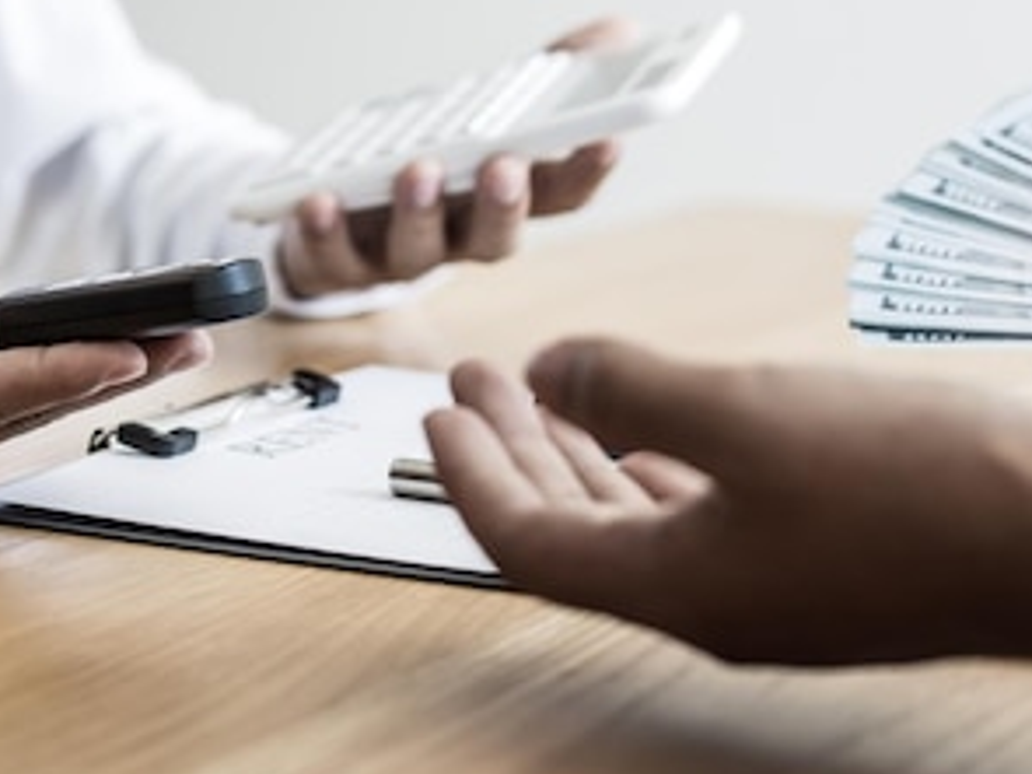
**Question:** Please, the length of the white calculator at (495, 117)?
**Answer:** approximately 182 mm

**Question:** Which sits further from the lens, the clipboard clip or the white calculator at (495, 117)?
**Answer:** the white calculator

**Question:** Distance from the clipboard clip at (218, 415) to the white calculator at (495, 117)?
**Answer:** approximately 215 mm

